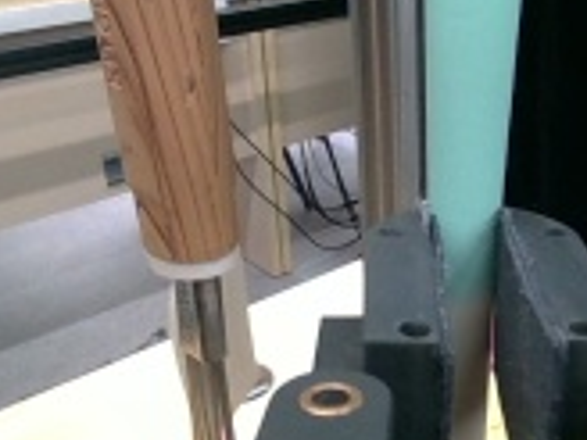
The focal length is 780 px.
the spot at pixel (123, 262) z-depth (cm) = 201.7
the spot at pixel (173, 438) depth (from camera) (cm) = 52.1
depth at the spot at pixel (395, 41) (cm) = 17.3
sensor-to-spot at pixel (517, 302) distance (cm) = 8.8
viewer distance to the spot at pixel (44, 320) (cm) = 179.2
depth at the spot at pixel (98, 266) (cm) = 200.2
